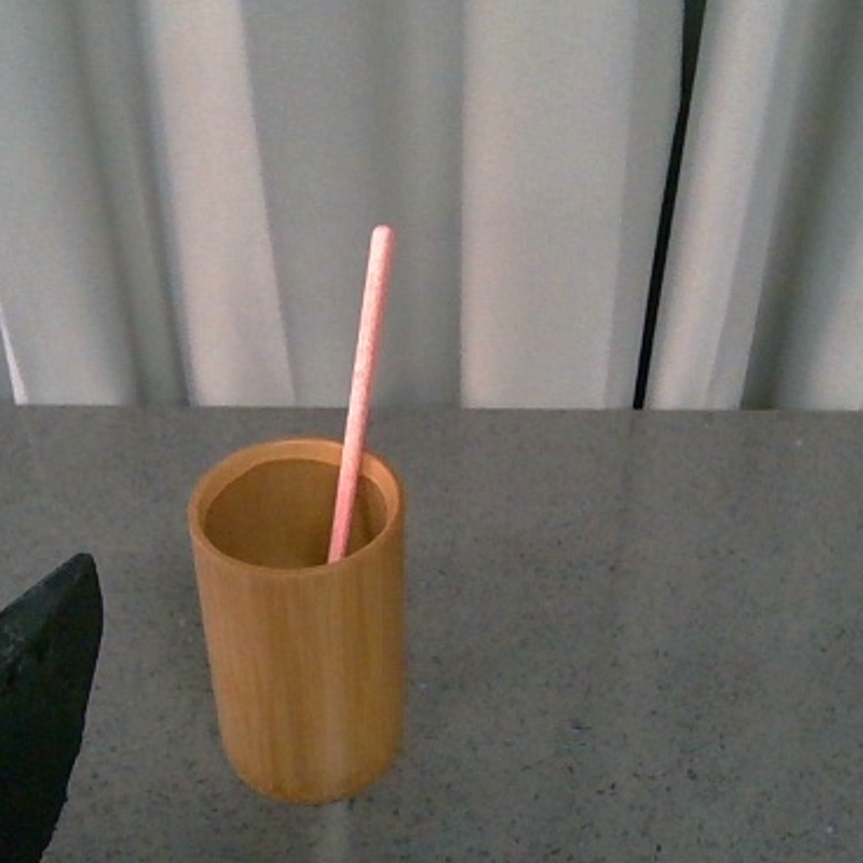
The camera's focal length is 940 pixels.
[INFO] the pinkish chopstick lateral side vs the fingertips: left
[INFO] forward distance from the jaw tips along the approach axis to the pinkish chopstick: 260 millimeters
